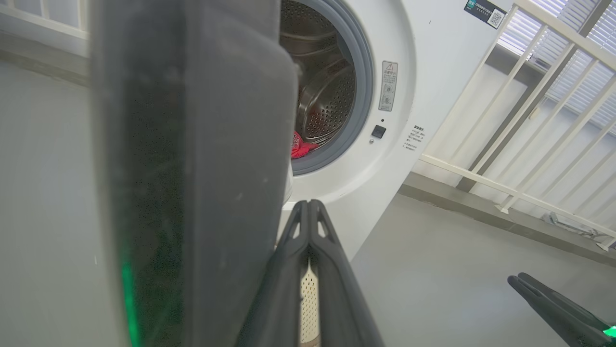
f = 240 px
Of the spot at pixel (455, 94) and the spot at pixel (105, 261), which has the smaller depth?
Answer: spot at pixel (455, 94)
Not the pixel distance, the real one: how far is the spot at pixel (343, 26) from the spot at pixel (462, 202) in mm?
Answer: 1381
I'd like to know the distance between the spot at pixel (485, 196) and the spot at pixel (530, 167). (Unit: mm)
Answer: 286
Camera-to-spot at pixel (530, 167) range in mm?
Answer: 1335
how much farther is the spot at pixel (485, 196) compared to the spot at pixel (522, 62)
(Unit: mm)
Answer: 363
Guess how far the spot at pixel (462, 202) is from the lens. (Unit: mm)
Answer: 1378
